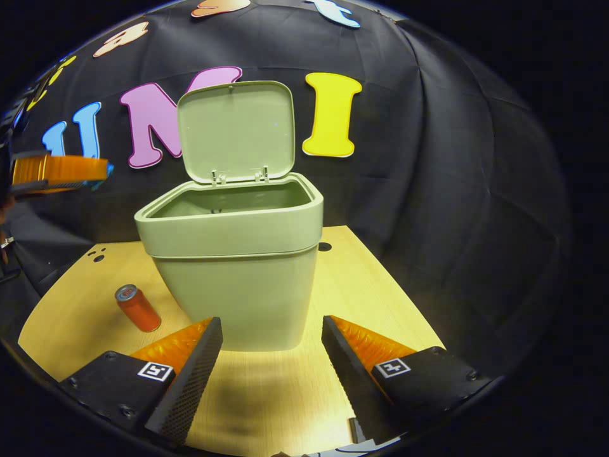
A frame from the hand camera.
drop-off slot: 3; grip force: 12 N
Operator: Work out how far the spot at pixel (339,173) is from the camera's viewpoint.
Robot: about 594 mm
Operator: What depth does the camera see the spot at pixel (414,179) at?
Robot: about 625 mm
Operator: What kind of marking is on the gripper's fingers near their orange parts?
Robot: Black-and-white square tag markers
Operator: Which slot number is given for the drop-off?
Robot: Slot 3
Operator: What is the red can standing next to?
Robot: The red can is next to the green bin on the wooden table.
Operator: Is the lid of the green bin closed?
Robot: No, the lid is open.
